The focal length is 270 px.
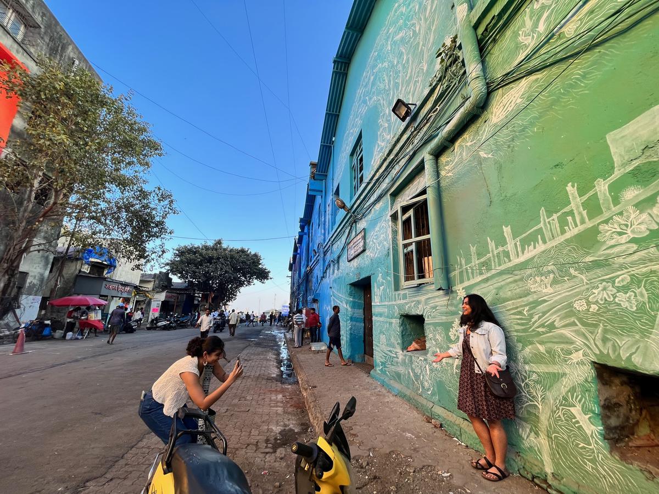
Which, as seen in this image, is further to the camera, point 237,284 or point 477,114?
point 237,284

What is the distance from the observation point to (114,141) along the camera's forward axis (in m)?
11.9

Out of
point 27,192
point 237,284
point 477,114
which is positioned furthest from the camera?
point 237,284

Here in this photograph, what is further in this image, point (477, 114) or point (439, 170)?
point (439, 170)

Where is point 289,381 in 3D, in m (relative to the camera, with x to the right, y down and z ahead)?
(-1.00, 3.38, 6.87)

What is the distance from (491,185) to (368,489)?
10.3 feet

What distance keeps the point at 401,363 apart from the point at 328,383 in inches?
63.7

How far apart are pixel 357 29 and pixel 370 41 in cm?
141

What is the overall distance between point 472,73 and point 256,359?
971 cm

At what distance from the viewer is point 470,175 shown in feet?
10.9

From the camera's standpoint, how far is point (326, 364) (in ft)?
23.8

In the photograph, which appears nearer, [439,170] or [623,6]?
[623,6]

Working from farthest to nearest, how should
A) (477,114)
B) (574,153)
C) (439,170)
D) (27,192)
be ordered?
(27,192) → (439,170) → (477,114) → (574,153)

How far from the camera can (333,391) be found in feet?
16.1

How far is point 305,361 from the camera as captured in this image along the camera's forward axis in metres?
8.04

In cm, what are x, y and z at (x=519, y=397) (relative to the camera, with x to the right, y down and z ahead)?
(172, 136, 249)

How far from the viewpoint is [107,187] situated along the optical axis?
11984mm

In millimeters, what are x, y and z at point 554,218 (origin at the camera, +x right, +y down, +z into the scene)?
(1907, -245, 2324)

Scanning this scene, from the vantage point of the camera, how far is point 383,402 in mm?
4297

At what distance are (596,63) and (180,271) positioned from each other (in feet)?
106

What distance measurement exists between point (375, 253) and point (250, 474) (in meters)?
4.53

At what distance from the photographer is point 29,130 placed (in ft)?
31.7

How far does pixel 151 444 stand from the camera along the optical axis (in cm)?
332
